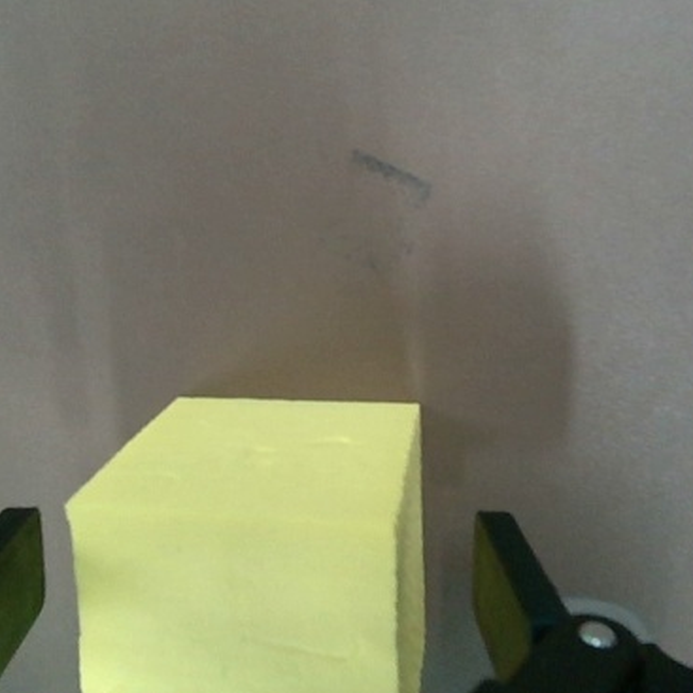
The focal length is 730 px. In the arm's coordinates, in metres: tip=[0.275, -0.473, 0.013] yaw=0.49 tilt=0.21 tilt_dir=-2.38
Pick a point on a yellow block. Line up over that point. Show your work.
Yellow block: pixel (252, 573)
Spot straight below the gripper: (258, 553)
Offset right in the picture ≈ 0.009 m
Offset up in the picture ≈ 0.018 m (as if seen from straight overhead; perspective puts the point's pixel below the landing spot)
Picture right, in the arm's axes = (cos(yaw), sin(yaw)) = (cos(0.49), sin(0.49)) = (0.882, 0.471)
Picture up, in the arm's axes = (-sin(yaw), cos(yaw)) = (-0.471, 0.882)
Move = offset right * picture right + offset up * picture up = 0.009 * (0.882, 0.471) + 0.018 * (-0.471, 0.882) = (-0.001, 0.020) m
Target = tip + move = (0.275, -0.473) + (-0.001, 0.020) = (0.274, -0.453) m
Length of the move = sqrt((-0.001)^2 + 0.020^2) = 0.02002 m
Already lined up (within 0.02 m)? 0.02002 >= 0.02, so no
